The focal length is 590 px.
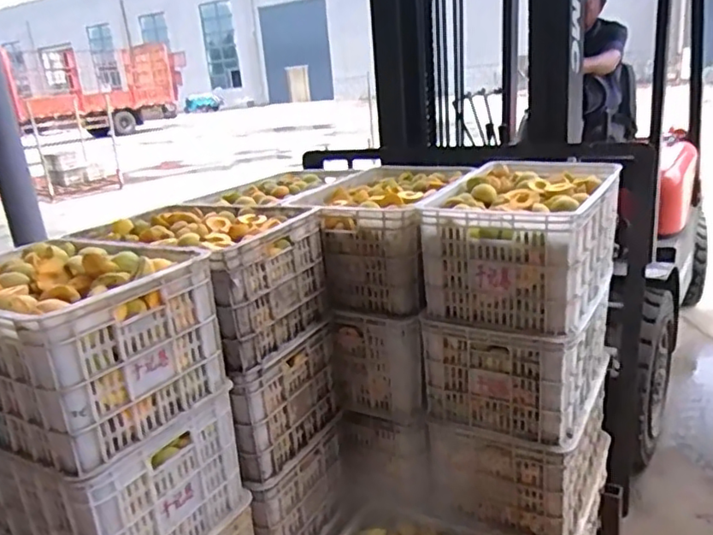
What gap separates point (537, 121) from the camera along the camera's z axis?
197.0cm

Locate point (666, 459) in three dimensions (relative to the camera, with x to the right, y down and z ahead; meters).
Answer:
(1.091, 0.675, 2.093)

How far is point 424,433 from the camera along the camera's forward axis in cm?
146.6

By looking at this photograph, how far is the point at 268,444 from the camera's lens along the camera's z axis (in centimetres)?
126.1

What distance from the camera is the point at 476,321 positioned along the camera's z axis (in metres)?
1.298

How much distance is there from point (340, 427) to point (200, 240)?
65.5 centimetres

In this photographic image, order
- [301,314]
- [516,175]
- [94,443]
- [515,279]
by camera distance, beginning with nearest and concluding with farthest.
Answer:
[94,443]
[515,279]
[301,314]
[516,175]

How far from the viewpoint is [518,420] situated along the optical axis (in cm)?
130.8

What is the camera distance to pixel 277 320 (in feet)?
4.153

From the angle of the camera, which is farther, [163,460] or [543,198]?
[543,198]

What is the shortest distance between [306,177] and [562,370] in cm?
110.0

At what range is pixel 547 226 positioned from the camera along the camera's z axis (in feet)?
3.759

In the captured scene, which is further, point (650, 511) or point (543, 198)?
point (650, 511)

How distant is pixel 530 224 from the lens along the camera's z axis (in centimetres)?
116.2

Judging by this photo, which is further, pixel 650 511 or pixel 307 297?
pixel 650 511

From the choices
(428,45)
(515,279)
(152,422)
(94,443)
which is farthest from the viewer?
(428,45)

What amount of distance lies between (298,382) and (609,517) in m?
0.971

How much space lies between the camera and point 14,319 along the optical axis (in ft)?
2.774

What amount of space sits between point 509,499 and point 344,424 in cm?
46.3

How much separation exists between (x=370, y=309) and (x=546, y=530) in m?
0.635

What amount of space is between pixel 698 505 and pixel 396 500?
1046mm

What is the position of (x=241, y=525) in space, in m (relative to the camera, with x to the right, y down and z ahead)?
(-0.237, 0.532, 1.228)

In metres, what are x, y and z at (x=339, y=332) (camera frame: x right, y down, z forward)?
(-0.041, 0.159, 1.466)
